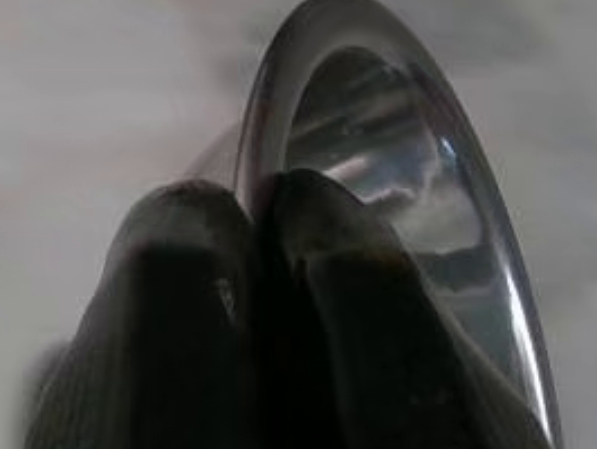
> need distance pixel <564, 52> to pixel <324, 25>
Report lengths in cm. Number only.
73.0
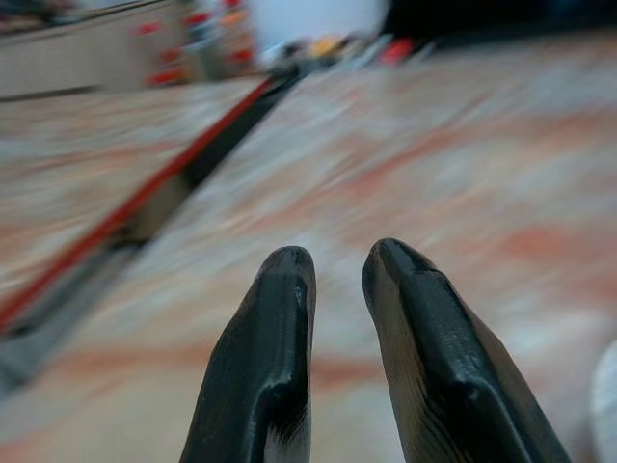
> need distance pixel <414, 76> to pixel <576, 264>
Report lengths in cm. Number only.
66.3
